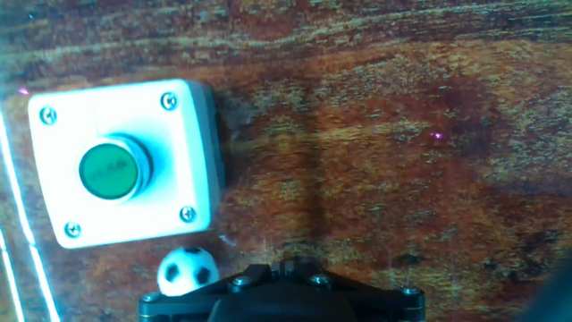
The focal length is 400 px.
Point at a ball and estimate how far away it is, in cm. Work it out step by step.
Location: (187, 269)
Endpoints: (157, 280), (213, 258)
Span in pixels = sqrt((213 - 157)**2 + (280 - 258)**2) = 60 px
Actual span ~ 3.7 cm
Depth = focal length * actual span / span in pixels = 400 * 3.7 / 60 = 24.7 cm
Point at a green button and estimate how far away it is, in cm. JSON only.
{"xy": [125, 165], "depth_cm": 17.1}
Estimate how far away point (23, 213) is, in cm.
25.6
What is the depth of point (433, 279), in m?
0.278
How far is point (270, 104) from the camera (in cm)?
25.4
